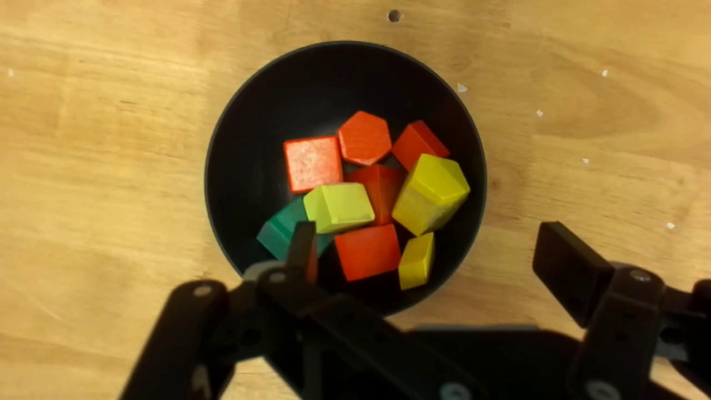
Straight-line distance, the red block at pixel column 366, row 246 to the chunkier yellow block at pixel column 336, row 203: 3.6 cm.
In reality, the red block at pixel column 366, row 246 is 4.0 cm wide.
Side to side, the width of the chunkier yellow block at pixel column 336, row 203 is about 4.2 cm.
